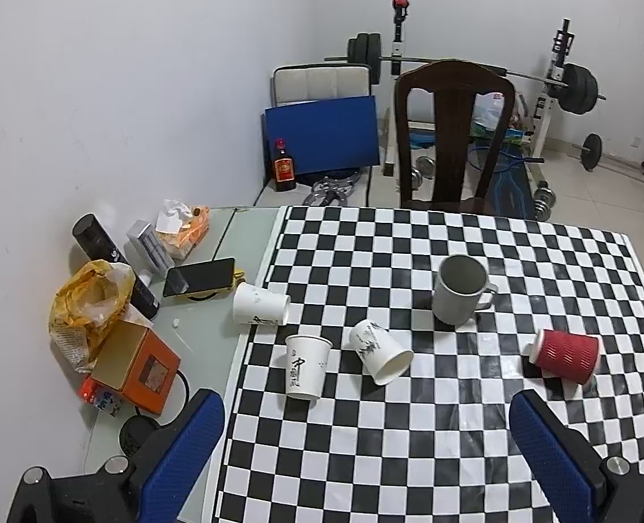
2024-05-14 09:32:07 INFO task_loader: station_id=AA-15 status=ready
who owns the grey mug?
can't tell from the photo

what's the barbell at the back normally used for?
weight training

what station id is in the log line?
AA-15

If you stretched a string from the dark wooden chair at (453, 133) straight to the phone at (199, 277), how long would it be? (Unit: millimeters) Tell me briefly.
I get 1006 millimeters.

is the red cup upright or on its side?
It's lying on its side.

